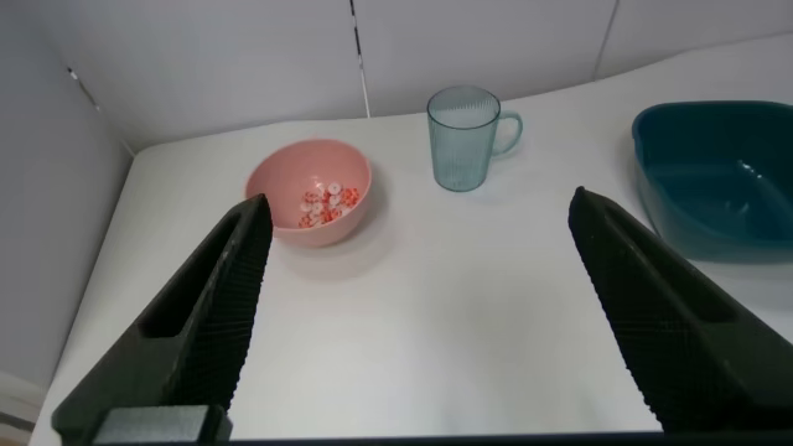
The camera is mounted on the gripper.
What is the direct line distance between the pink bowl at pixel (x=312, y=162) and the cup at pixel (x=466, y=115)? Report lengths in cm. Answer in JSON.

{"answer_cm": 20.5}

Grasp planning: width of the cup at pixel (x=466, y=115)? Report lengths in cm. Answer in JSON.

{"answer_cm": 9.8}

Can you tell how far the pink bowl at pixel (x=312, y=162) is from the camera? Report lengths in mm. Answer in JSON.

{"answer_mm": 520}

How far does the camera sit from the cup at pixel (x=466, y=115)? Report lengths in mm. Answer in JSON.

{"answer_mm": 506}

